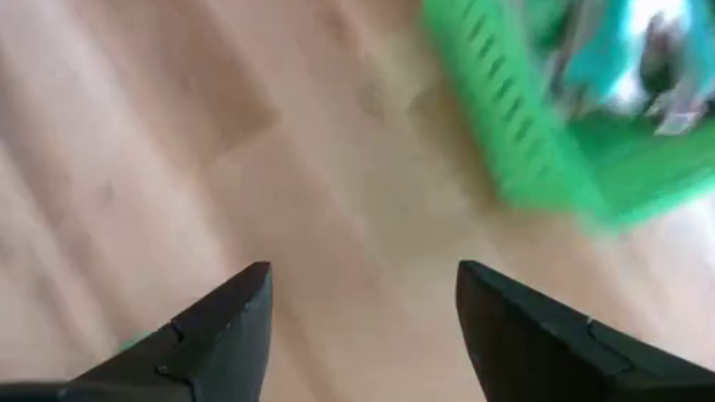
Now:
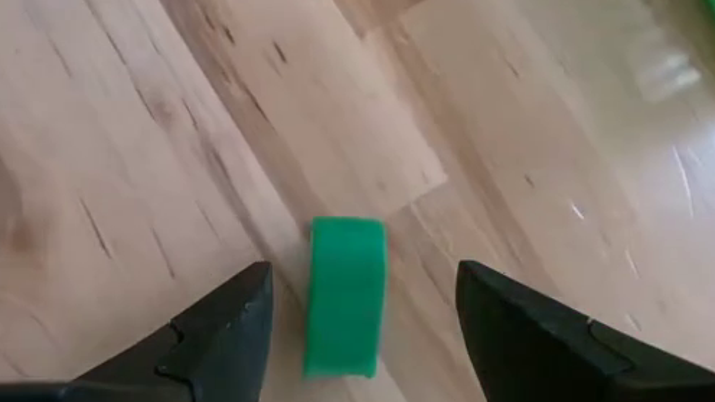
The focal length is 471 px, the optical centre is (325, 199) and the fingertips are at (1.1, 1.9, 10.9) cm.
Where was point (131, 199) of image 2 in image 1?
out of view
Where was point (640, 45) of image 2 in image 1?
[422, 177]
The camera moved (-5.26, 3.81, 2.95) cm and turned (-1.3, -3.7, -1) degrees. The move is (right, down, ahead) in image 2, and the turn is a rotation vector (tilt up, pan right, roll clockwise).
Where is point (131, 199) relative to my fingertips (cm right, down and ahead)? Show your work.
In image 1: out of view, so can't triangulate
Depth by eye ≈ 13.3 cm
Right of the camera = (x − centre x) × depth / focal length = (131 − 325) × 13.3 / 471 = -5.5 cm
Down from the camera = (y − centre y) × depth / focal length = (199 − 199) × 13.3 / 471 = 0.0 cm
From the fingertips = (right, down, depth) − fingertips = (-5.5, 0.0, 13.3) − (1.1, 1.9, 10.9) = (-6.6, -1.9, 2.4) cm
Between the fingers? no
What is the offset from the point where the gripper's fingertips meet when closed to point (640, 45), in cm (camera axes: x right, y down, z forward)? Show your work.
In image 1: (422, 177)
Lens distortion: small
Without the rotation = (422, 177) rotated by (1.3, 3.7, 1) degrees = (455, 168)
Disparity in x = 455 − 640 = -185 px
Pixels from centre = 455 − 325 = 130 px
Depth = (focal length × move right − pixels from centre × move ahead) / disparity = (471 × (-5.26) − 130 × 2.95) / (-185) = (-2477.46 − 383.5) / (-185) = -2860.96 / (-185) = 15.5 cm
Right of the camera ≈ 10.5 cm
Down from the camera ≈ -5.2 cm
From the fingertips = (right, down, depth) − fingertips = (10.5, -5.2, 15.5) − (1.1, 1.9, 10.9) = (9.4, -7.1, 4.6) cm
Between the fingers? no
